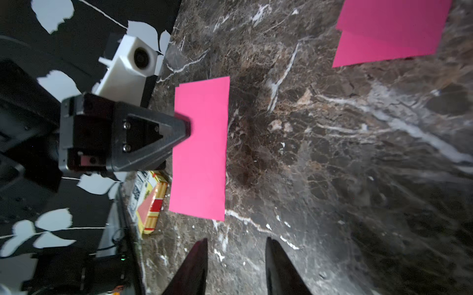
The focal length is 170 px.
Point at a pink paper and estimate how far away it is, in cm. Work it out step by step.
Position in the image: (201, 100)
Edges: (196, 216), (201, 81)
Size in pixels = sqrt((201 - 196)^2 + (216 - 81)^2) = 135 px
Real size: about 11.4 cm
Depth = focal length * real size / size in pixels = 170 * 11.4 / 135 = 14.4 cm
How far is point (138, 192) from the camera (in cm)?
37.2
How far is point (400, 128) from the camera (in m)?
0.107
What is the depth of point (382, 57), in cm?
12.0
